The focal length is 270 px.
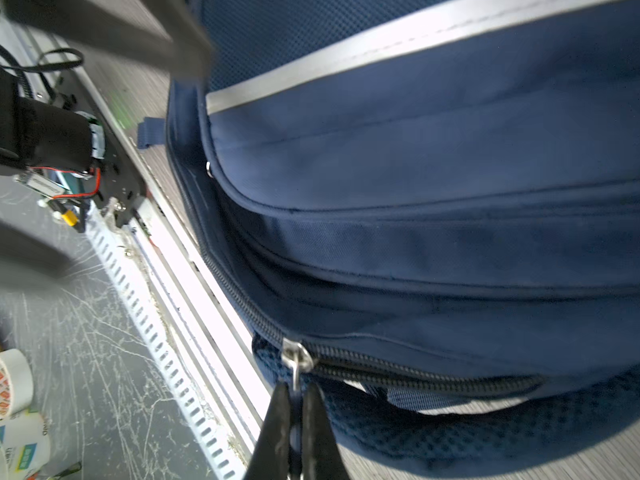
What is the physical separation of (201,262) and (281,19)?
0.224 meters

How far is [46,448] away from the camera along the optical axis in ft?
1.201

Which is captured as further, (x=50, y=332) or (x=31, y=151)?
(x=50, y=332)

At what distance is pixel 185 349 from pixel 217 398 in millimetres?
60

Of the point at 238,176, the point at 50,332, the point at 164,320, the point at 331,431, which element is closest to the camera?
the point at 331,431

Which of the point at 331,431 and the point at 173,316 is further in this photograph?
the point at 173,316

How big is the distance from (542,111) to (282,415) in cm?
10.7

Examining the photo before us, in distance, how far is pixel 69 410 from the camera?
35.6 centimetres

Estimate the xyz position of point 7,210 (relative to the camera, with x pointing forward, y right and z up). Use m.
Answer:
(0.390, -0.496, 0.044)

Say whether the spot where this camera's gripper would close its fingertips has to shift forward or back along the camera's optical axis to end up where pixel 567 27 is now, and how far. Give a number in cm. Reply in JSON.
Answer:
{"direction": "back", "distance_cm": 1.9}

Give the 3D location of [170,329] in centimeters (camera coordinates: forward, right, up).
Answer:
(28.9, -16.8, -9.4)

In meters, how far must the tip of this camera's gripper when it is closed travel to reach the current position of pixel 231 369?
0.202

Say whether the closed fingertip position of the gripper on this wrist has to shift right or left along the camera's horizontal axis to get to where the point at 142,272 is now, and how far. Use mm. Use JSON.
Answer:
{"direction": "left", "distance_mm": 199}

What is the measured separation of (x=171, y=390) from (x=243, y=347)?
116mm

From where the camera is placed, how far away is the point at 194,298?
0.277m

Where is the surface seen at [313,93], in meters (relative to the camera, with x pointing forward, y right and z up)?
(0.098, -0.003, 0.050)

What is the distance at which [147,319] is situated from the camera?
29.9 centimetres

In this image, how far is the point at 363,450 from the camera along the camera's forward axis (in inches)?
3.83

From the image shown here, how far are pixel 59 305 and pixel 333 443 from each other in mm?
467

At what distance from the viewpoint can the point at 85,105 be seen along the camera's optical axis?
30.5cm

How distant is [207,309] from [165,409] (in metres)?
0.130

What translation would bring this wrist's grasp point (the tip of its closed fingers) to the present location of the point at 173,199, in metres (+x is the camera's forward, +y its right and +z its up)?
(0.183, -0.150, 0.091)

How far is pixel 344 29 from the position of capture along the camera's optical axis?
0.305 feet

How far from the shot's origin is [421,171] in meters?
0.090

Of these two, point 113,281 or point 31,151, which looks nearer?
point 31,151

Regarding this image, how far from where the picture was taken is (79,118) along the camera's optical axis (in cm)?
26.8

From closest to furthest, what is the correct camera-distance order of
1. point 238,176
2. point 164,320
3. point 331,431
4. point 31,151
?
point 331,431 < point 238,176 < point 31,151 < point 164,320
